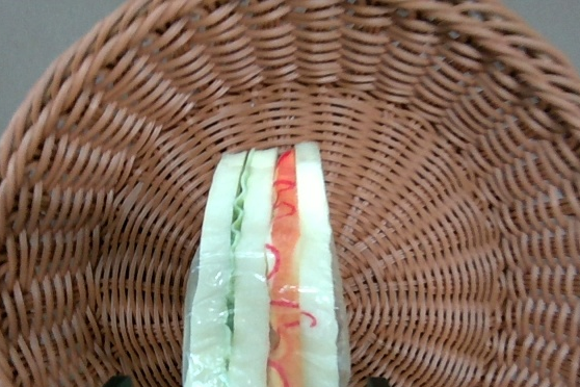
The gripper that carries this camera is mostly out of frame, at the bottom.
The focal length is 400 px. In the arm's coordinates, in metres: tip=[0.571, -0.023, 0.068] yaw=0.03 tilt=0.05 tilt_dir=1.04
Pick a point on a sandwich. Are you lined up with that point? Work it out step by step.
Sandwich: at (265, 354)
Spot straight below the gripper: (252, 384)
Error right in the picture ≈ 0.006 m
Error up in the picture ≈ 0.024 m
Picture right, in the arm's axes = (cos(yaw), sin(yaw)) = (cos(0.03), sin(0.03)) = (1.000, 0.030)
Picture up, in the arm's axes = (-sin(yaw), cos(yaw)) = (-0.030, 1.000)
Move = error right * picture right + error up * picture up = 0.006 * (1.000, 0.030) + 0.024 * (-0.030, 1.000) = (0.005, 0.024) m
Goal = tip + move = (0.571, -0.023) + (0.005, 0.024) = (0.576, 0.001) m
Length of the move = sqrt(0.005^2 + 0.024^2) = 0.025 m
Lined up (within 0.02 m)? 0.025 >= 0.02, so no
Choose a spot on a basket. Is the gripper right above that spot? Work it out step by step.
Basket: at (447, 156)
Spot straight below the gripper: (252, 384)
Error right in the picture ≈ 0.101 m
Error up in the picture ≈ 0.096 m
Picture right, in the arm's axes = (cos(yaw), sin(yaw)) = (cos(0.03), sin(0.03)) = (1.000, 0.030)
Picture up, in the arm's axes = (-sin(yaw), cos(yaw)) = (-0.030, 1.000)
Move = error right * picture right + error up * picture up = 0.101 * (1.000, 0.030) + 0.096 * (-0.030, 1.000) = (0.098, 0.099) m
Goal = tip + move = (0.571, -0.023) + (0.098, 0.099) = (0.669, 0.076) m
Length of the move = sqrt(0.098^2 + 0.099^2) = 0.139 m
Lined up (within 0.02 m)? 0.139 >= 0.02, so no
